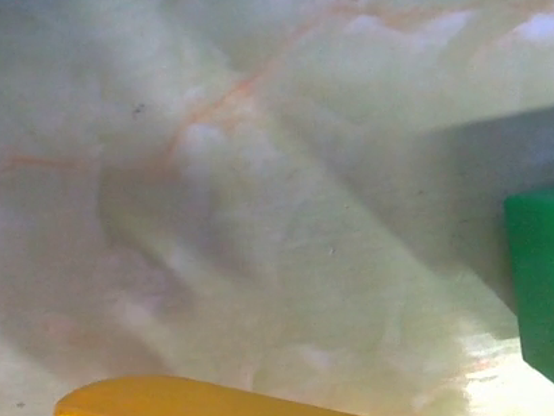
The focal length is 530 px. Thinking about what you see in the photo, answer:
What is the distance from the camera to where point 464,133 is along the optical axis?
10.0 cm

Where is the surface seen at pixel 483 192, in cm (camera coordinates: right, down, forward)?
(3.8, -0.3, 10.1)

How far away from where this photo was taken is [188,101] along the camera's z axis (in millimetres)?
97

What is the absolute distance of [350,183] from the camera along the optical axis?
0.100m

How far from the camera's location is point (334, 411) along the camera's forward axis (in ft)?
0.336

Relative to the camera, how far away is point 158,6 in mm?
96

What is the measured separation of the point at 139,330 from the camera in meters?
0.100

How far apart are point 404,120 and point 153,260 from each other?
0.174 ft

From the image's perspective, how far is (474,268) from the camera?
10.2cm

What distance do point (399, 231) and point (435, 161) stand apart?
1.4 centimetres

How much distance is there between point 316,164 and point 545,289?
0.145 feet

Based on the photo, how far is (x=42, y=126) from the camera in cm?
9.7

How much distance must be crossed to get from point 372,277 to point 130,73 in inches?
2.29

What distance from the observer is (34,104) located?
0.315 ft

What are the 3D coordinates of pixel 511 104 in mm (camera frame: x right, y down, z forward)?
(42, -19, 100)

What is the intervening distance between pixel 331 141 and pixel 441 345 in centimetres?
4.5

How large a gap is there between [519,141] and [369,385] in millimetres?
54

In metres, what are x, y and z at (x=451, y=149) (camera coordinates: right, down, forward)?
(0.032, -0.011, 0.100)
